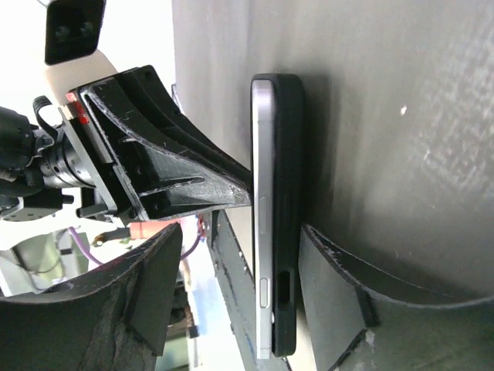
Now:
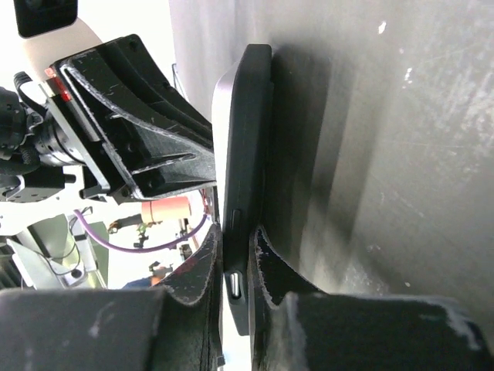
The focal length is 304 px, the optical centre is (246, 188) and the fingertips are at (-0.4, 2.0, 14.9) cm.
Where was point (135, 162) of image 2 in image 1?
[143, 185]
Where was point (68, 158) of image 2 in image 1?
[73, 180]
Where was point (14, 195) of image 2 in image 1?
[10, 214]
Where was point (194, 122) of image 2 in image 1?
[205, 147]
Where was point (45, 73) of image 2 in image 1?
[66, 97]
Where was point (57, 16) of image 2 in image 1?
[78, 46]
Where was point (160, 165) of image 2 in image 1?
[168, 187]
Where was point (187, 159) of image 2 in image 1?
[196, 183]
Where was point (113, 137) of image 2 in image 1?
[124, 159]
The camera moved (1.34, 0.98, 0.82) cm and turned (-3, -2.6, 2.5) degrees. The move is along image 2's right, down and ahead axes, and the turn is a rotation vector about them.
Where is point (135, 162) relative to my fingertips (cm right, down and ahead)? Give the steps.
In image 1: (143, 185)
Lens distortion: small
Without the rotation = (143, 185) rotated by (3, 2.6, -2.5) degrees = (158, 173)
Shift in x = 158 - 135 = 23 px
Pixels from centre = 158 - 246 = -88 px
Depth = (focal length · move right - pixels from centre · move ahead) / shift = (304 · 1.34 - (-88) · 0.82) / 23 = (407.36 - (-72.16)) / 23 = 479.52 / 23 = 20.8 cm
Right of the camera = (x - centre x) · depth / focal length = (135 - 246) · 20.8 / 304 = -7.6 cm
Down from the camera = (y - centre y) · depth / focal length = (162 - 188) · 20.8 / 304 = -1.8 cm
From the fingertips = (right, down, depth) - fingertips = (-7.6, -1.8, 20.8) - (-0.4, 2.0, 14.9) = (-7.2, -3.8, 5.9) cm
If I closed now, would that point be between the fingertips? no
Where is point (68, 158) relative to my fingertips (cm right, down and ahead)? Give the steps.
In image 1: (73, 180)
Lens distortion: small
Without the rotation = (73, 180) rotated by (3, 2.6, -2.5) degrees = (90, 172)
Shift in x = 90 - 68 = 22 px
Pixels from centre = 90 - 246 = -156 px
Depth = (focal length · move right - pixels from centre · move ahead) / shift = (304 · 1.34 - (-156) · 0.82) / 22 = (407.36 - (-127.92)) / 22 = 535.28 / 22 = 24.3 cm
Right of the camera ≈ -14.5 cm
Down from the camera ≈ -2.4 cm
From the fingertips = (right, down, depth) - fingertips = (-14.5, -2.4, 24.3) - (-0.4, 2.0, 14.9) = (-14.1, -4.4, 9.4) cm
If I closed now, would that point be between the fingertips? no
